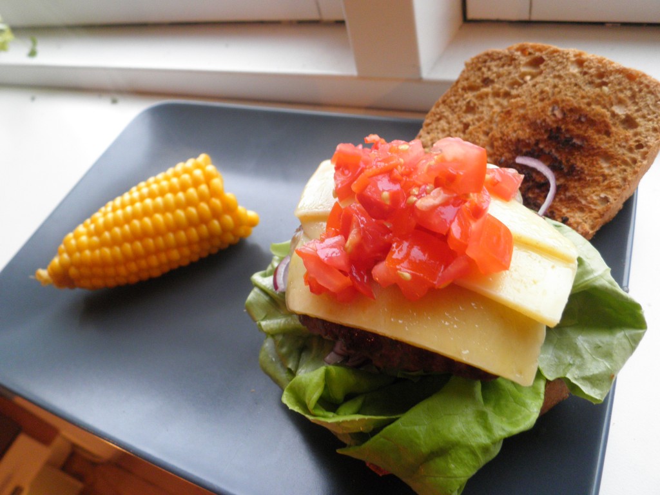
**Which is further into the scene, the red onion slice @ <548, 176> or the beef patty?**
the red onion slice

